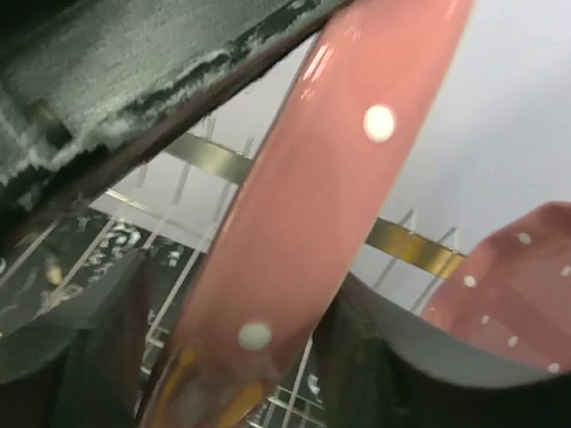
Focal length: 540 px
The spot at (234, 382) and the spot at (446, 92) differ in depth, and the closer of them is the spot at (234, 382).
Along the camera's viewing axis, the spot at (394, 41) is 9.0 cm out.
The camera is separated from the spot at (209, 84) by 6.8 cm.
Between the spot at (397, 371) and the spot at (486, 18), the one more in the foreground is the spot at (397, 371).
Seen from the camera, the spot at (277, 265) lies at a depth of 10.2 cm.
